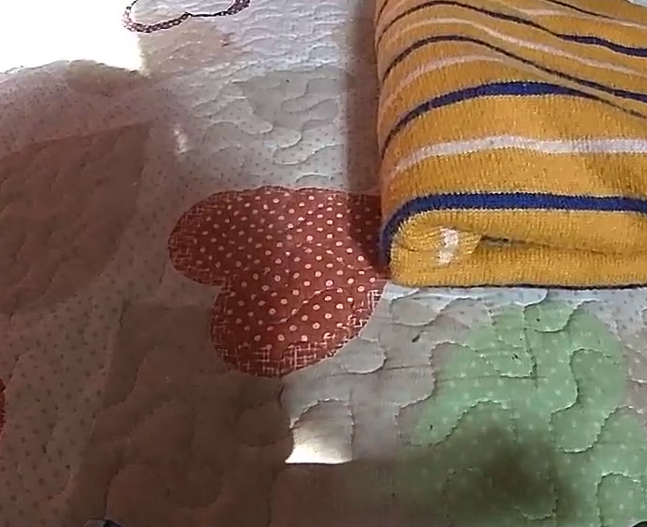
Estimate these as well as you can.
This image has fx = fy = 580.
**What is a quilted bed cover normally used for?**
It is normally used to cover a bed and keep a sleeper warm.

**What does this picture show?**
A yellow knit cloth with blue and white stripes lies folded on a quilted cover decorated with heart shapes, partly in shadow.

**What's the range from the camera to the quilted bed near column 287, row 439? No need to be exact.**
0.16 metres

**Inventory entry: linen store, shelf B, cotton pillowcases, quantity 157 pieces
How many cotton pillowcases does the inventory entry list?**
The entry lists 157 pieces.

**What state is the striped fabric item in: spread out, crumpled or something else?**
Neatly folded

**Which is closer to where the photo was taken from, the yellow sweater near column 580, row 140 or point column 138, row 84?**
The yellow sweater near column 580, row 140

